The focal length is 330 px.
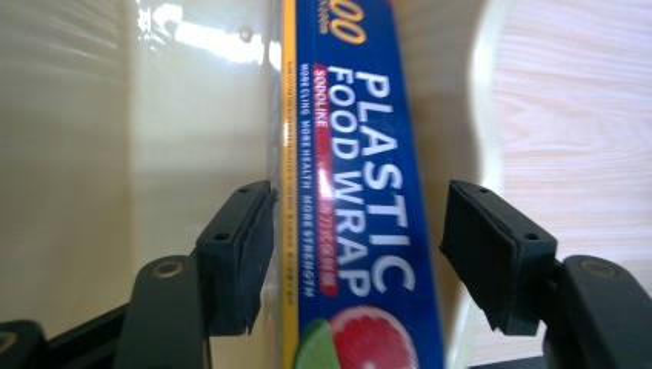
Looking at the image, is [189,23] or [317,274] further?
[189,23]

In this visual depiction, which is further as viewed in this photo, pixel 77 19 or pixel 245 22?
pixel 245 22

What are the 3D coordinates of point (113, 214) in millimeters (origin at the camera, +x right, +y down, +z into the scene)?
(-131, 18, 203)

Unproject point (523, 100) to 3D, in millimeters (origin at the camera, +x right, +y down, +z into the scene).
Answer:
(167, -71, 280)

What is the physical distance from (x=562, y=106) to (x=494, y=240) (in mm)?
285

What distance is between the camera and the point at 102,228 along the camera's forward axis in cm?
19.5

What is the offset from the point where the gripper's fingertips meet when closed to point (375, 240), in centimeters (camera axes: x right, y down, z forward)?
(0.4, 0.8, -2.3)

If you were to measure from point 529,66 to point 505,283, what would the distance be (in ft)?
0.87

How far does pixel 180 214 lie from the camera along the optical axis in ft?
0.77

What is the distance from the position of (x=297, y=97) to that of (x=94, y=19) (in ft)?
0.49

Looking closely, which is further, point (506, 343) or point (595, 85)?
point (506, 343)

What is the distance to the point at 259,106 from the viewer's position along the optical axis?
0.23m

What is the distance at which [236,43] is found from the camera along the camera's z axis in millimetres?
218

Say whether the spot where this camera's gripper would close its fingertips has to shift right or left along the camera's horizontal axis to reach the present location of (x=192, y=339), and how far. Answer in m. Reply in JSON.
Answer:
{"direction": "left", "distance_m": 0.030}

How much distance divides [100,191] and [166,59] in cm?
9.0

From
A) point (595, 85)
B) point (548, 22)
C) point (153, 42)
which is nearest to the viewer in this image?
point (153, 42)

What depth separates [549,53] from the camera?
10.84 inches

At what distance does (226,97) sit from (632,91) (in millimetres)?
362

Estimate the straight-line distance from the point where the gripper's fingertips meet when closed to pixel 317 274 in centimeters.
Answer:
3.4

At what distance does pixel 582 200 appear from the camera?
1.072 feet

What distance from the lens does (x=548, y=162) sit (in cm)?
30.4

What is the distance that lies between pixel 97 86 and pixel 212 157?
77 millimetres

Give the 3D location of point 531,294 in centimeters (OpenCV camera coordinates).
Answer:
(4.5, 2.4, 7.3)

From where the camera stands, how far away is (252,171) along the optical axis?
0.24 meters

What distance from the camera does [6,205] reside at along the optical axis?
15.3 centimetres

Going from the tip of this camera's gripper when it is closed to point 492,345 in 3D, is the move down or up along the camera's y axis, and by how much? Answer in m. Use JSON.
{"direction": "down", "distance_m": 0.159}

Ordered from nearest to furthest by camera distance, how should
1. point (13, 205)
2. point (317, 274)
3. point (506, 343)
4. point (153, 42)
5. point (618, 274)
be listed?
point (618, 274), point (317, 274), point (13, 205), point (153, 42), point (506, 343)
